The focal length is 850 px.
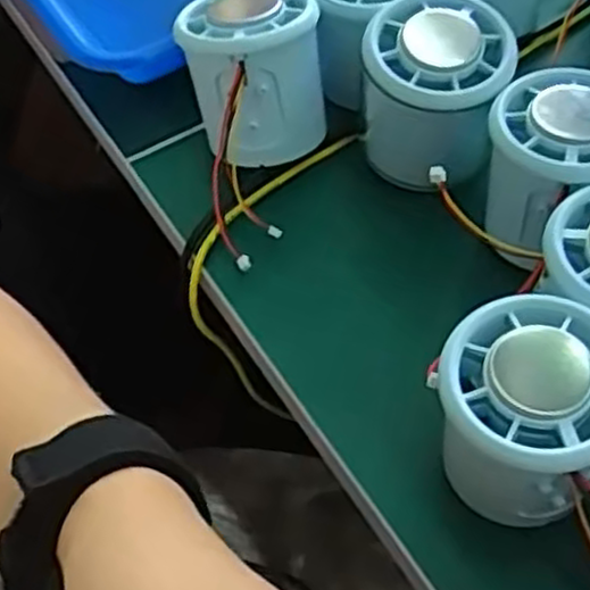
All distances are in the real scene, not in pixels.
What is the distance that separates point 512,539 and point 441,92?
155 mm

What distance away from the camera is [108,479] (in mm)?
218

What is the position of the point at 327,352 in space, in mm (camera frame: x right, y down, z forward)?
(13, 21, 310)

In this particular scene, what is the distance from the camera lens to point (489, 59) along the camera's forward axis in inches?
12.40

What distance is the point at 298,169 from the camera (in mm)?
368

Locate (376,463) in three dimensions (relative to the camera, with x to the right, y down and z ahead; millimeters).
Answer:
(28, 57, 284)

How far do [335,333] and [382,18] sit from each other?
0.120 metres

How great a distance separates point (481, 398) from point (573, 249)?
0.204 feet

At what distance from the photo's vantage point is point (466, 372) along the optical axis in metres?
0.255

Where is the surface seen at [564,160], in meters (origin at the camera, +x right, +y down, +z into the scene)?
(0.090, -0.045, 0.281)

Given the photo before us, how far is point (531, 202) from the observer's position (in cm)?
29.6

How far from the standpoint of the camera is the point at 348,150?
0.373m

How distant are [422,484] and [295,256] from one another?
0.110m

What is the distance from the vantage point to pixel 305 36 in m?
0.331

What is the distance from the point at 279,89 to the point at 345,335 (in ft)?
0.330

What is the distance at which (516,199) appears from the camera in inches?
11.90

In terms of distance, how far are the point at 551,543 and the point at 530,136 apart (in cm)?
13.6

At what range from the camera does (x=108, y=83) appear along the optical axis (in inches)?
16.18
